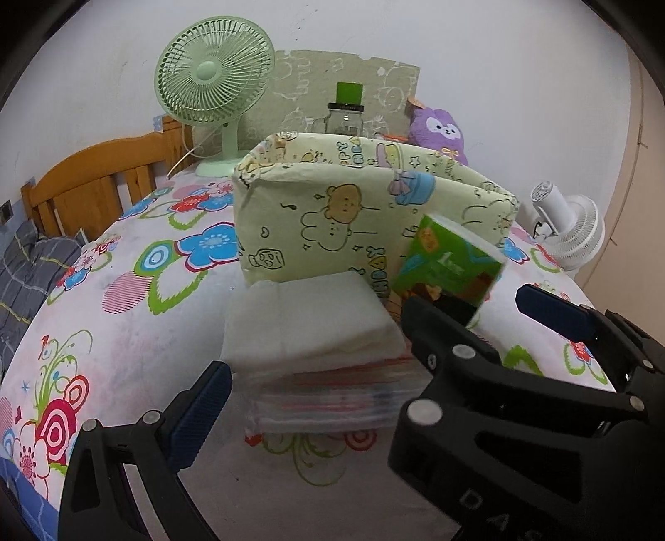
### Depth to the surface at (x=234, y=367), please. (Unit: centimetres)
The surface at (x=234, y=367) sits about 11.0 centimetres away.

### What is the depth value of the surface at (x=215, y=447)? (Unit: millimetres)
The camera is 103 millimetres from the surface at (x=215, y=447).

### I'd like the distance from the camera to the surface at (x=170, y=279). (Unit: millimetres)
That's 195 millimetres.

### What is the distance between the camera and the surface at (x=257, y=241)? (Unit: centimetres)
The surface at (x=257, y=241) sits about 14.7 centimetres away.

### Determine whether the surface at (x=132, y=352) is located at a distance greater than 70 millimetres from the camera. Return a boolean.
true

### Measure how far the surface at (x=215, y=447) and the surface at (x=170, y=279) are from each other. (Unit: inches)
roughly 6.1 inches

